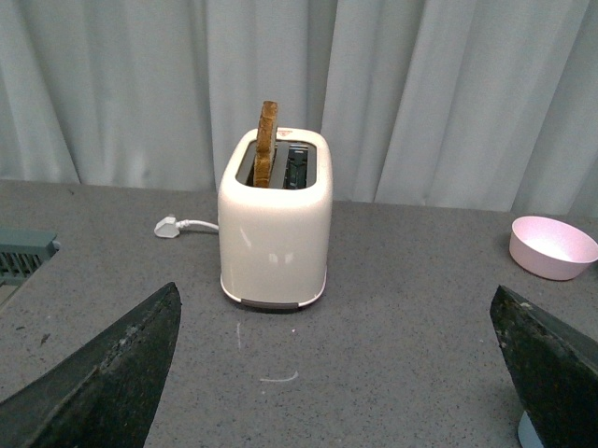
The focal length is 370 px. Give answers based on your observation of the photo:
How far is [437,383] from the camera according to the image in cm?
39.5

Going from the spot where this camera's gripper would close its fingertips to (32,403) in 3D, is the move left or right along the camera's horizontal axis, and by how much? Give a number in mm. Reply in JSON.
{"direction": "left", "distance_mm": 53}

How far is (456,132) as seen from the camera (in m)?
0.638

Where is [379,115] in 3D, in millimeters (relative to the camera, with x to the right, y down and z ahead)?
(138, -194, 632)

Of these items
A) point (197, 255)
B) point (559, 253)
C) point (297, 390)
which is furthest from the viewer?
point (559, 253)

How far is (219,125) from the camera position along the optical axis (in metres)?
0.643

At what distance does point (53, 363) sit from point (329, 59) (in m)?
0.551

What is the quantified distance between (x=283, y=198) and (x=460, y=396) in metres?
0.275

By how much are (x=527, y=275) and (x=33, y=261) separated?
74.0cm

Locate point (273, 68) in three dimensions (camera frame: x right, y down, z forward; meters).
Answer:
(-0.040, -0.253, 0.582)

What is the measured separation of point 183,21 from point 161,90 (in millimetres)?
112

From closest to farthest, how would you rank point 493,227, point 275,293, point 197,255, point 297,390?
point 297,390, point 275,293, point 197,255, point 493,227

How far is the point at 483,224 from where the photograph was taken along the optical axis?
669 millimetres

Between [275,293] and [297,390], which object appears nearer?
[297,390]

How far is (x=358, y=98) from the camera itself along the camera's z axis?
60.4 cm

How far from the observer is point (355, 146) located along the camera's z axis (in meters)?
0.654

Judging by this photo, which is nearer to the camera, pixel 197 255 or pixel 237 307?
pixel 237 307

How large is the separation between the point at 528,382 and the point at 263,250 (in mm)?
336

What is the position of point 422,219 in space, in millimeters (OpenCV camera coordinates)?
(224, -18, 673)

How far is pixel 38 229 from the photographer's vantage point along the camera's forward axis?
0.589 m

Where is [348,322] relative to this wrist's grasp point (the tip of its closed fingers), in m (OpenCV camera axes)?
(0.052, 0.096, 0.356)

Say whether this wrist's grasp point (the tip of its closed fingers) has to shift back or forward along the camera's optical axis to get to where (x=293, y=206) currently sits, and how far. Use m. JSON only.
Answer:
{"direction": "forward", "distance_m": 0.281}

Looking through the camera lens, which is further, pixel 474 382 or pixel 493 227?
pixel 493 227

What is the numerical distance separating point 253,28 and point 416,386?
0.533 meters

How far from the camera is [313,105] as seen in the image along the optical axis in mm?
637

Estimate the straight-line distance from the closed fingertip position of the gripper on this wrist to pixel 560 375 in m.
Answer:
0.052

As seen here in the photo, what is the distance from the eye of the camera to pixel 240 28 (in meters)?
0.559
